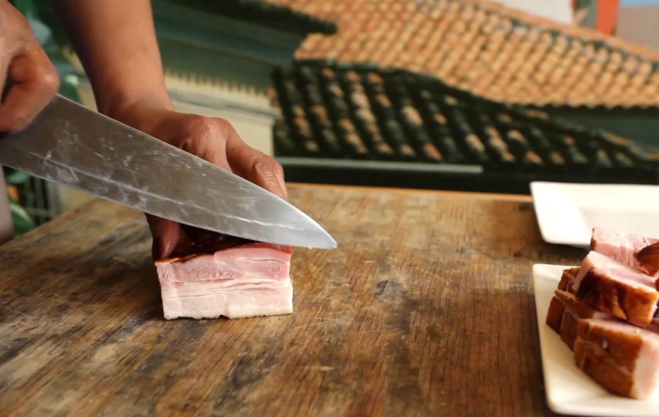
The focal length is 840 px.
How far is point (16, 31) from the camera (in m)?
0.533
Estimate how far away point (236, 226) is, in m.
0.574
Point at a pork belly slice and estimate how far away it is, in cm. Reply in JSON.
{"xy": [225, 278], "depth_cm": 57.2}
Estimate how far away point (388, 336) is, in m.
0.552
